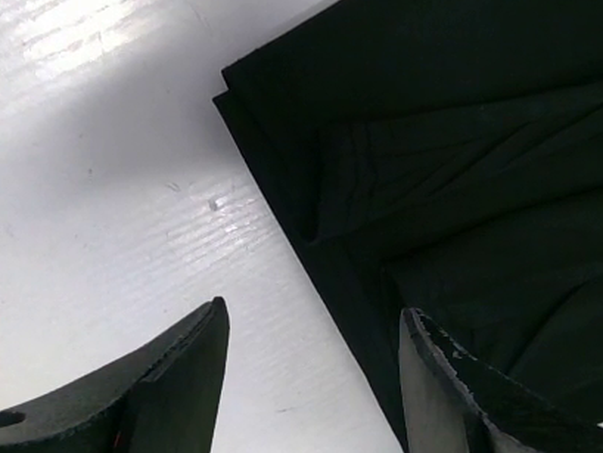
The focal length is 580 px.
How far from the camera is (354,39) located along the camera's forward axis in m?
0.193

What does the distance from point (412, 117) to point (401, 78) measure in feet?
0.045

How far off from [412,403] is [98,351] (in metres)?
0.142

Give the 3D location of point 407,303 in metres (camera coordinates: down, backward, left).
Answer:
(0.031, -0.232, -0.043)

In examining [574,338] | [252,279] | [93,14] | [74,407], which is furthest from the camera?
[574,338]

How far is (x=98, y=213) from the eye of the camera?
0.204 metres

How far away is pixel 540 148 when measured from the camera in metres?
0.215

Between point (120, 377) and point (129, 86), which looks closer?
point (120, 377)

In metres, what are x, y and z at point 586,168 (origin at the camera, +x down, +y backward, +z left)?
(-0.023, -0.224, -0.113)

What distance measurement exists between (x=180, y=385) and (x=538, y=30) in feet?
0.569

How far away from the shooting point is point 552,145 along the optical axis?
8.48 inches

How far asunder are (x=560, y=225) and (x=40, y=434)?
0.213 metres

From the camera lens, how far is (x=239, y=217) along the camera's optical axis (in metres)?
0.213

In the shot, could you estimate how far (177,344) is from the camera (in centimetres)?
11.2

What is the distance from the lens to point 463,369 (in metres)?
0.099

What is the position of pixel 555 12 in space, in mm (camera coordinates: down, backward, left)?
(-75, -200, -89)

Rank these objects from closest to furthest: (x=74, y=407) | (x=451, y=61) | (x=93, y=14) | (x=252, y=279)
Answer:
(x=74, y=407) < (x=93, y=14) < (x=451, y=61) < (x=252, y=279)

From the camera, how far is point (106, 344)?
224 millimetres

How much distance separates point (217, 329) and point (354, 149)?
0.305 feet

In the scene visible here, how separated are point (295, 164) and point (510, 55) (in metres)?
0.086

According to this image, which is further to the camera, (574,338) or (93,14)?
(574,338)

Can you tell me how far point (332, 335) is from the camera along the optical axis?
0.786 feet

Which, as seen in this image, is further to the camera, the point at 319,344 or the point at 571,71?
the point at 319,344
